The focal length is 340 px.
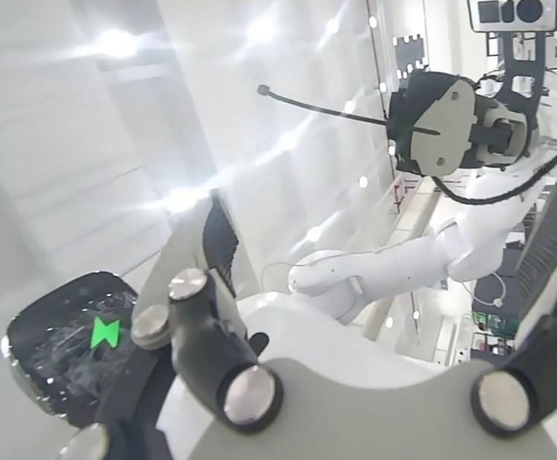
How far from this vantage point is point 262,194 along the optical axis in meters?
5.21

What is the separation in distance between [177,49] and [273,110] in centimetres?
160.0

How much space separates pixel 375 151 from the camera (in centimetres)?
713.7

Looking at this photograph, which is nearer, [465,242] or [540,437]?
[540,437]

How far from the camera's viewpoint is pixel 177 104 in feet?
13.98

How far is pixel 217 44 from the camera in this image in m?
4.35

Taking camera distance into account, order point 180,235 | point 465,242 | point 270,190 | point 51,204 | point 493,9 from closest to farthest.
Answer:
point 180,235 < point 493,9 < point 465,242 < point 51,204 < point 270,190

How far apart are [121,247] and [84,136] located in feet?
3.83

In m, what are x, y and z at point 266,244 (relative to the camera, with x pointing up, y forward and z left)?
(-0.172, 5.456, 0.119)

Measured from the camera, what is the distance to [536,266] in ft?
0.27

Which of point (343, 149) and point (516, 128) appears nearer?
point (516, 128)

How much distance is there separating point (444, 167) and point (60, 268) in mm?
4093

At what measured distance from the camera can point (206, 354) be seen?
0.287 ft

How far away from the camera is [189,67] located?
4.06 meters

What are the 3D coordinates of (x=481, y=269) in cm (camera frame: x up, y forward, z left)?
(-7.1, 50.1, -32.9)

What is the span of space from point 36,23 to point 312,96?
368.8 cm

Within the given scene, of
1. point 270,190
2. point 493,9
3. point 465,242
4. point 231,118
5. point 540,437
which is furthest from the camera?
point 270,190

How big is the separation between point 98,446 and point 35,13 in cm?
406.5

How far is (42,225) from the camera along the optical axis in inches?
139.02

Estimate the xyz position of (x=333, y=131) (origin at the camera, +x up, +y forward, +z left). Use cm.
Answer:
(188.0, 617.2, -103.5)

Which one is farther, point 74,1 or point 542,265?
point 74,1

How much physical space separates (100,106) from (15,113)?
614mm

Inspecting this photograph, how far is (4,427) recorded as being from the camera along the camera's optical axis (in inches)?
146.71
